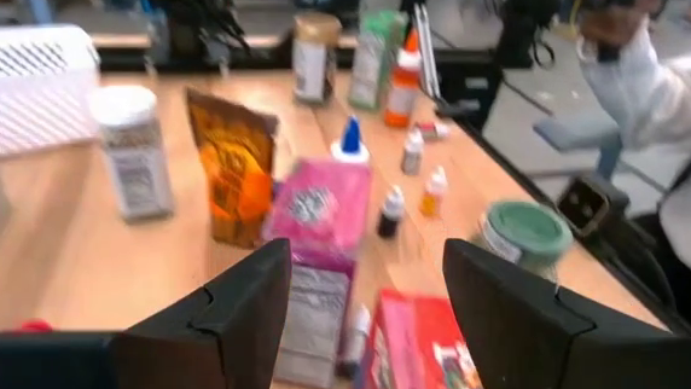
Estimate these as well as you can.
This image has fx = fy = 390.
| the spot at pixel (175,263) camera depth | 0.30 m. |
| distance from camera to the spot at pixel (24,296) | 0.26 m. |
| the spot at pixel (385,56) depth value | 0.52 m. |
| depth of the spot at pixel (394,245) | 0.35 m. |
| dist the spot at pixel (175,263) to the spot at pixel (385,56) | 0.37 m. |
